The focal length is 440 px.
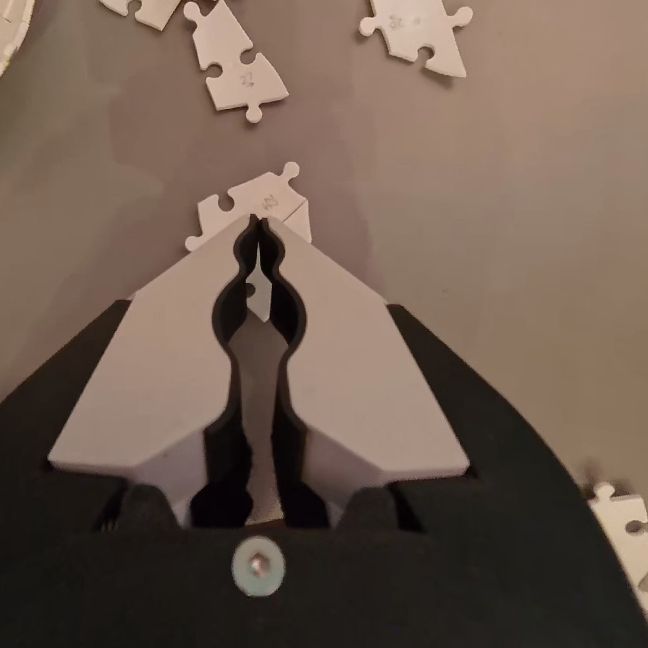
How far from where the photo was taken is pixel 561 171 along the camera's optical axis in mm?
158

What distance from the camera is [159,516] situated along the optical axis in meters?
0.058

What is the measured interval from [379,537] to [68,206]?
14.8 cm

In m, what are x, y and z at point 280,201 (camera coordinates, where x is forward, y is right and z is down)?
(0.149, -0.017, -0.044)

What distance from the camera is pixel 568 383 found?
17.0 cm

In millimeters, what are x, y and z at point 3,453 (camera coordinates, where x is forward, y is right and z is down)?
(61, -48, 19)

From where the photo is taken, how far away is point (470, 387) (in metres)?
0.084

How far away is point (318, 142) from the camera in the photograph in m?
0.148

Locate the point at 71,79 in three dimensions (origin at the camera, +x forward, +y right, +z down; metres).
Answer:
(0.136, -0.092, -0.089)

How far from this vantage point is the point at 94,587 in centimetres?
4.9

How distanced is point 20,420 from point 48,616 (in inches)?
1.24

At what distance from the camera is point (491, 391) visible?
8.4 centimetres

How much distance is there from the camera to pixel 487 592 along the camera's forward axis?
56 millimetres

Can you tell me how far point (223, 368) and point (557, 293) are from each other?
5.09 inches

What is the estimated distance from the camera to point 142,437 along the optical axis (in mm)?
67

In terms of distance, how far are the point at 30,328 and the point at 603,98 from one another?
0.708 ft
